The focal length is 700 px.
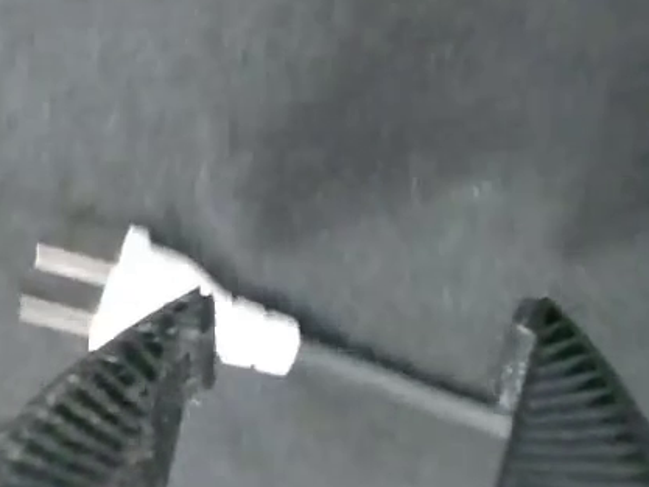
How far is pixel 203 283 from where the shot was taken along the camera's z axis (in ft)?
0.434

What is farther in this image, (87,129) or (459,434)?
(459,434)

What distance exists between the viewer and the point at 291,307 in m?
0.138

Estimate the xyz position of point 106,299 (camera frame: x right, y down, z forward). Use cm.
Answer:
(-4.3, 1.1, 13.5)

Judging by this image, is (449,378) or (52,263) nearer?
(52,263)

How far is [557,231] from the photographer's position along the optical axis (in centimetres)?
13.1

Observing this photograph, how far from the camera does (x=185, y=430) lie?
15.6 cm

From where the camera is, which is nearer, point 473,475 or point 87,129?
point 87,129

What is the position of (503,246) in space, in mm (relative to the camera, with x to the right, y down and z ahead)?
(32, 0, 133)

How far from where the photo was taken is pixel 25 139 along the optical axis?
0.379 ft

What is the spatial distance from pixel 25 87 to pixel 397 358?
88 millimetres

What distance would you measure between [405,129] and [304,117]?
17 millimetres

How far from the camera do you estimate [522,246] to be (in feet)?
0.436

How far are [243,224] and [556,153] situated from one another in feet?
0.179

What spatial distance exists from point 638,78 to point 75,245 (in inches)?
3.92

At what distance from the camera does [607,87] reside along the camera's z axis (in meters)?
0.117

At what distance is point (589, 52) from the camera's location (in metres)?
0.113
